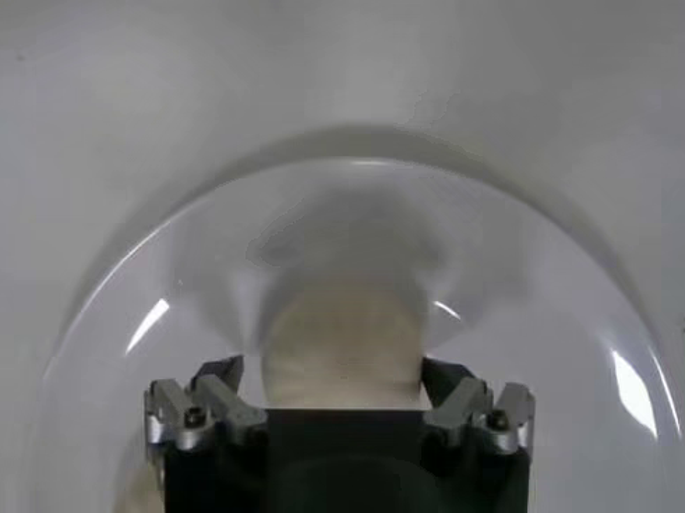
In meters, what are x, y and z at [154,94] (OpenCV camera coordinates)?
(-0.102, -0.088, 0.240)

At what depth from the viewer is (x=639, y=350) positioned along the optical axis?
0.774 ft

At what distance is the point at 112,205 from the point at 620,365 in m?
0.276

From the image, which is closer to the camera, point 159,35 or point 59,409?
point 59,409

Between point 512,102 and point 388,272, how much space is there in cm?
11.2

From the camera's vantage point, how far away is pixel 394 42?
9.70 inches

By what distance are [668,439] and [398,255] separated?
163mm

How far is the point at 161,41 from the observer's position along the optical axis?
24.0 cm

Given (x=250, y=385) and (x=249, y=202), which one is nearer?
(x=249, y=202)

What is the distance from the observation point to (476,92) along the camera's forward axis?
24.8 centimetres

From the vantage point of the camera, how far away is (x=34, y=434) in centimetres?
21.2

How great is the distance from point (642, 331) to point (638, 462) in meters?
0.068

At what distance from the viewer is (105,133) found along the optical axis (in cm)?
23.8

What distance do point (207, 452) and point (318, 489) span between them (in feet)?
0.127

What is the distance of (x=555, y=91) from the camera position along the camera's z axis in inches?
9.83

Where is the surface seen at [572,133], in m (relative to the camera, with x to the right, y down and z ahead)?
(0.121, -0.065, 0.250)

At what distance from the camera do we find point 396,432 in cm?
15.5

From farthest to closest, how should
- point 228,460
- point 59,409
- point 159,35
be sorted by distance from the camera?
point 159,35
point 59,409
point 228,460

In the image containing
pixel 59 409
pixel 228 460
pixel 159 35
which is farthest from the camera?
pixel 159 35

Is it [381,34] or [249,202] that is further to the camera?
[381,34]

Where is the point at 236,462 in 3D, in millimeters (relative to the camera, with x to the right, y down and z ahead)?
(-33, 64, 140)

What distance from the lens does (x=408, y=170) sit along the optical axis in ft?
0.736

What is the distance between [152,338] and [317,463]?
13.1 centimetres
